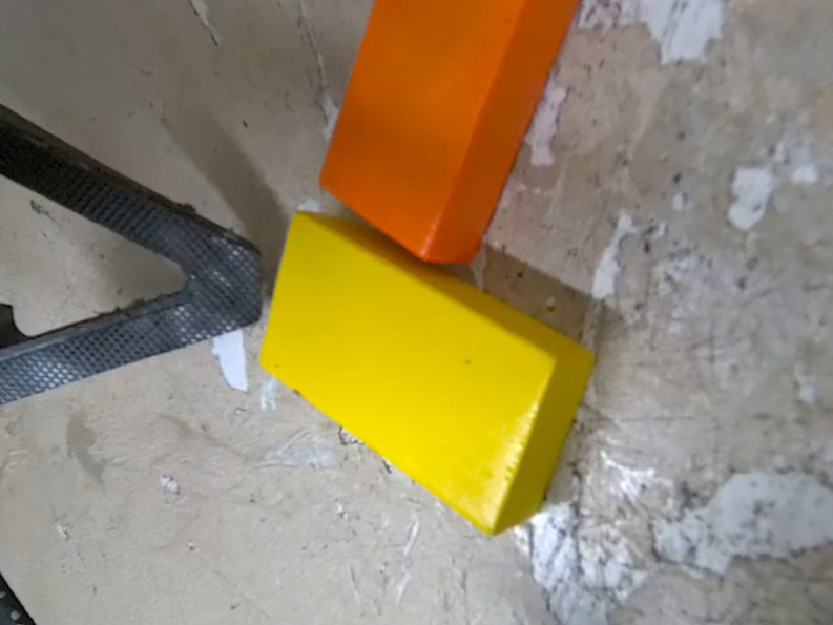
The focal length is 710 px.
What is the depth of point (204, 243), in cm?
14.2
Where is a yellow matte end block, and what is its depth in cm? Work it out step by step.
Pixel: (423, 362)
Opposite edges: (370, 445), (461, 281)
Size in pixels = √((461 − 370)² + (445 − 281)²) = 188 px
Real size ≈ 3.1 cm
Distance from the camera = focal length × real size / size in pixels = 710 × 3.1 / 188 = 11.7 cm
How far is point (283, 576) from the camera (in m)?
0.164
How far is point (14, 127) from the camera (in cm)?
13.7
